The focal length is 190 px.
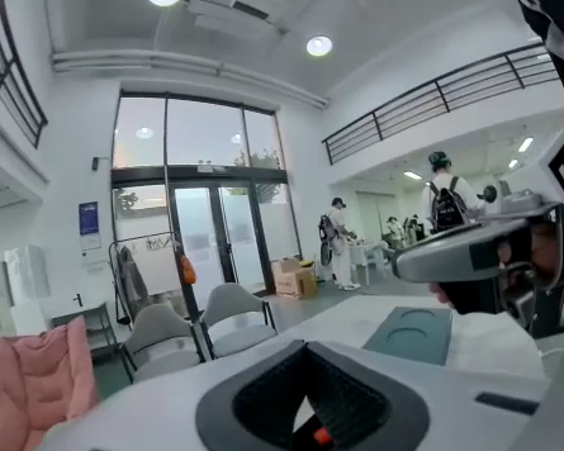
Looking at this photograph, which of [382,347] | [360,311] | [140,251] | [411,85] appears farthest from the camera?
[411,85]

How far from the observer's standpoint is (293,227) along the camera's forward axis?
4.591 m

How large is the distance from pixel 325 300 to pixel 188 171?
3341mm

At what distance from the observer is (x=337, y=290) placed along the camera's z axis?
11.722 feet

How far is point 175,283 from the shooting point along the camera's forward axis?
2832mm

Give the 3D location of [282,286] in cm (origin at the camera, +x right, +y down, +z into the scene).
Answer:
(-1.5, 122.3, 369.8)

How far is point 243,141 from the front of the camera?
4.202 m

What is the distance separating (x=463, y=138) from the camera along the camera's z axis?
8.357ft

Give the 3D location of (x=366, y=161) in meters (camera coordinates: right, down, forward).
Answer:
(1.935, -1.539, 4.160)

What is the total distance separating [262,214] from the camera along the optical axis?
415.4 centimetres

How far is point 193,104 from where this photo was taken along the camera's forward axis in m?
3.645

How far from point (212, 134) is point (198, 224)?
1.894 m

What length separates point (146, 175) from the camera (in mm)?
2856

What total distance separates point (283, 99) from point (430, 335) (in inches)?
222.60

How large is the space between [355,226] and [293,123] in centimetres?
338.4

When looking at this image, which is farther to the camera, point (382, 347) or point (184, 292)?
point (184, 292)

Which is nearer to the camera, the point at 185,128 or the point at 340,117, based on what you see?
the point at 185,128

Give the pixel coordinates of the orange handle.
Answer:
(320, 437)
